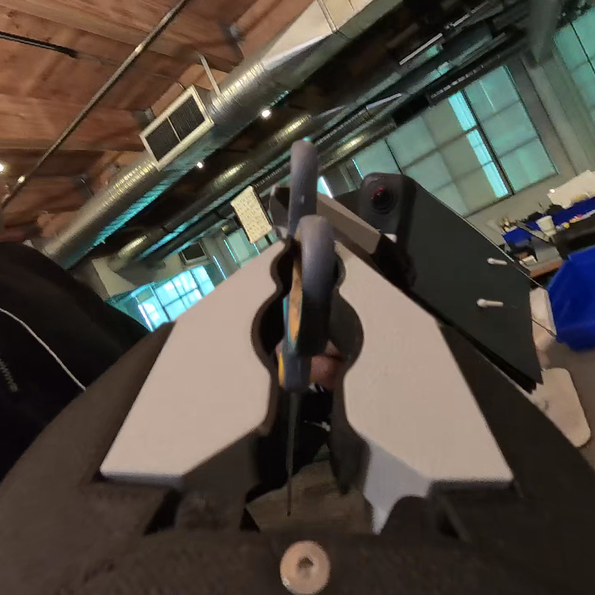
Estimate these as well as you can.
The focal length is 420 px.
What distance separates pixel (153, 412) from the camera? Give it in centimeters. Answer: 7.5 cm.
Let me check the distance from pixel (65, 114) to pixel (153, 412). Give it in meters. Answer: 4.155 m.
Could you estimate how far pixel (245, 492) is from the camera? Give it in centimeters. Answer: 7.8 cm.
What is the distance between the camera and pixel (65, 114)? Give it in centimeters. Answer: 343.9 cm.
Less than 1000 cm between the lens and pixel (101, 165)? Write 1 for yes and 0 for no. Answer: 1
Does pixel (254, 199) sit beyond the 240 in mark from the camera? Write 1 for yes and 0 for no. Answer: 0
